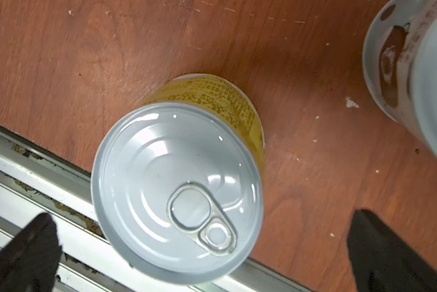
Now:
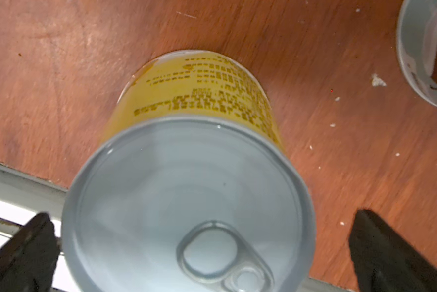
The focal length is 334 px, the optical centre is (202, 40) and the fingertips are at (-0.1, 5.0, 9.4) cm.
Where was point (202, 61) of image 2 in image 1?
[201, 79]
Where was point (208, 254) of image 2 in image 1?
[188, 210]
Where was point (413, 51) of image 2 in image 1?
[371, 75]
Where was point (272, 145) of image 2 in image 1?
[231, 129]
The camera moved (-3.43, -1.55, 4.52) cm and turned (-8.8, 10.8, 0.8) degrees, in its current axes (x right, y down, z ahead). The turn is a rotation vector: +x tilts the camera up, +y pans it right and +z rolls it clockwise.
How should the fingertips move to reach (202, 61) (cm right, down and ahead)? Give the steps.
In image 1: (201, 79)
Lens distortion: small
With the camera's turn undone = (201, 79) rotated by (8.8, -10.8, -0.8) degrees = (138, 28)
Parallax in x = 138 - 202 = -64 px
Pixels from centre = 138 - 202 = -64 px
Depth = (focal length × move right - pixels from centre × move ahead) / parallax = (334 × (-3.43) - (-64) × 4.52) / (-64) = (-1145.62 - (-289.28)) / (-64) = -856.34 / (-64) = 13.4 cm
Right of the camera = (x - centre x) × depth / focal length = (202 - 202) × 13.4 / 334 = 0.0 cm
Down from the camera = (y - centre y) × depth / focal length = (61 - 40) × 13.4 / 334 = 0.8 cm
Offset = (right, down, depth) - fingertips = (0.0, 0.8, 13.4) - (-0.1, 5.0, 9.4) = (0.1, -4.2, 4.0) cm
Between the fingers? no
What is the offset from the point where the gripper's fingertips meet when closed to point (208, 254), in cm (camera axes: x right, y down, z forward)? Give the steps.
In image 1: (188, 210)
Lens distortion: small
With the camera's turn undone = (188, 210) rotated by (8.8, -10.8, -0.8) degrees = (128, 153)
Parallax in y = 153 - 254 = -101 px
Pixels from centre = 153 - 40 = 113 px
Depth = (focal length × move down - pixels from centre × move ahead) / parallax = (334 × (-1.55) - 113 × 4.52) / (-101) = (-517.7 - 510.76) / (-101) = -1028.46 / (-101) = 10.2 cm
Right of the camera ≈ 0.2 cm
Down from the camera ≈ 6.1 cm
Offset = (right, down, depth) - fingertips = (0.2, 6.1, 10.2) - (-0.1, 5.0, 9.4) = (0.3, 1.1, 0.8) cm
Between the fingers? maybe
